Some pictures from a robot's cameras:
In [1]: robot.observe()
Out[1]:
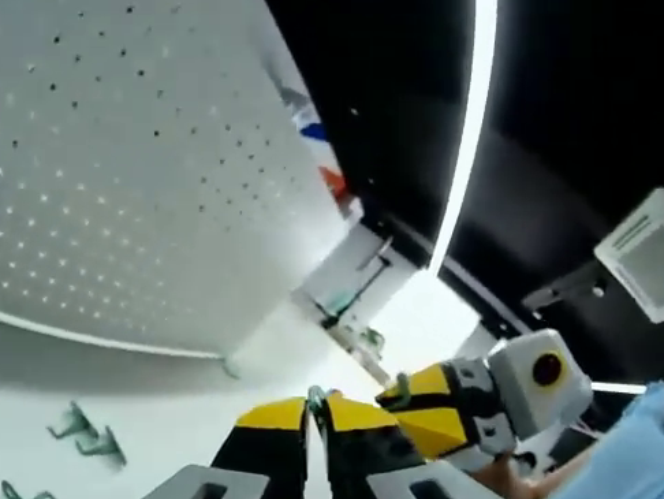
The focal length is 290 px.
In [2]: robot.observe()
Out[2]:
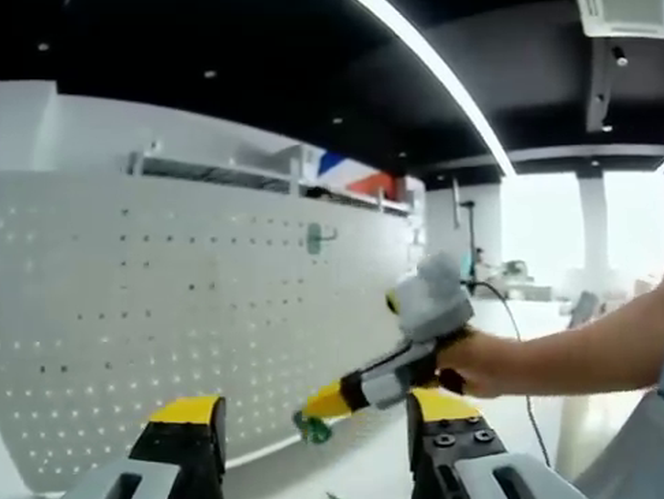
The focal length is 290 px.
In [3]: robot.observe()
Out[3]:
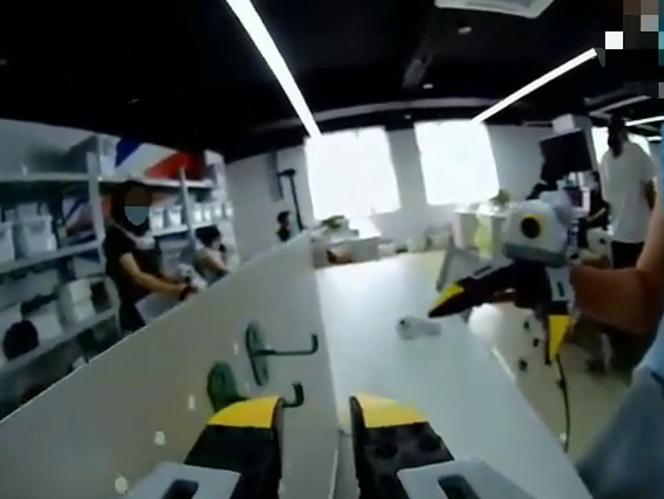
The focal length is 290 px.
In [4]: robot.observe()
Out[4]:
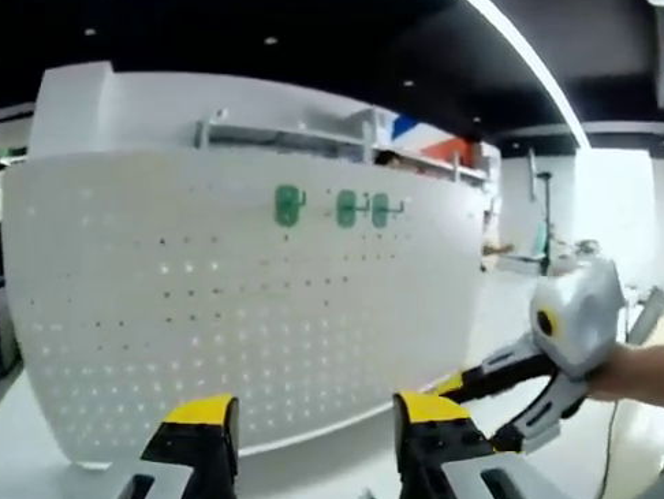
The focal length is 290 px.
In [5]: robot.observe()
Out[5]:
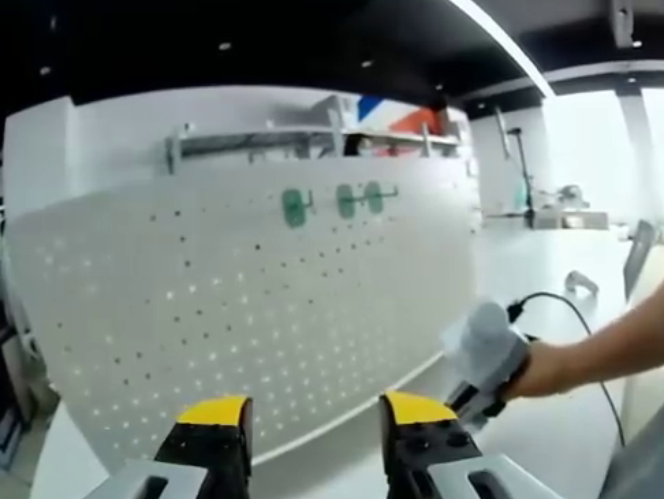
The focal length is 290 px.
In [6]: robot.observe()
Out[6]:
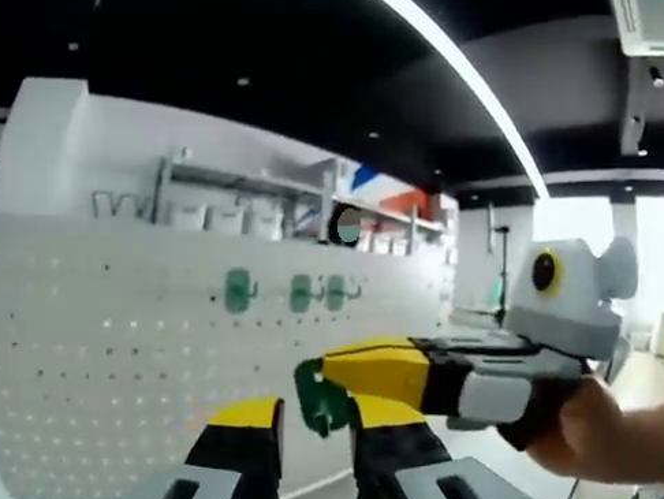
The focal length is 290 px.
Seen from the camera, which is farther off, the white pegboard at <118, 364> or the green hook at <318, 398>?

The white pegboard.

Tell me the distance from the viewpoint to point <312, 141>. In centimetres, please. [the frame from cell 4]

263.7 centimeters.

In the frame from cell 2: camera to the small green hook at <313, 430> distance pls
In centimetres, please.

24.0 centimeters.

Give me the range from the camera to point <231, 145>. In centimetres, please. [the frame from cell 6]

271.0 centimeters.

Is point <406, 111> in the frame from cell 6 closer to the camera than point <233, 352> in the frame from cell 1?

No.

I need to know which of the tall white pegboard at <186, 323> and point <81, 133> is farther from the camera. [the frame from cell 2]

Point <81, 133>.

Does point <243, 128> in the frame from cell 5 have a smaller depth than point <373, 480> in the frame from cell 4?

No.

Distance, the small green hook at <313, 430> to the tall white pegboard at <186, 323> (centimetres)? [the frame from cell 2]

17.3 centimeters.

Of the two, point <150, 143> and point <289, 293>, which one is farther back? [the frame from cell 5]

Point <150, 143>.

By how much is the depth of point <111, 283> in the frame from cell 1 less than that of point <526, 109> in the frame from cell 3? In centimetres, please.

438.2 centimeters.

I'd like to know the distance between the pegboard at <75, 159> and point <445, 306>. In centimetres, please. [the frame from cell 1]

545.0 centimeters.

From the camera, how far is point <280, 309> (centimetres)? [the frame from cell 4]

31.1 centimeters.

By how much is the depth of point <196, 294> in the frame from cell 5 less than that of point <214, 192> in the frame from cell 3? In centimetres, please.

399.7 centimeters.

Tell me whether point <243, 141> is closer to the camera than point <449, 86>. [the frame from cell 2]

No.

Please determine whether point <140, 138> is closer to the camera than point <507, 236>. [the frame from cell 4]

Yes.

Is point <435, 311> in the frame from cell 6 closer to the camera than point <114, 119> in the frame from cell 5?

Yes.

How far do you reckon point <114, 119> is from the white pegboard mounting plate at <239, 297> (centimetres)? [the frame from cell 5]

281.1 centimeters.

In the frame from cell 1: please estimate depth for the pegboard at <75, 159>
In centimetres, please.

15.5 centimeters.

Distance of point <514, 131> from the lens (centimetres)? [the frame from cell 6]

241.4 centimeters.

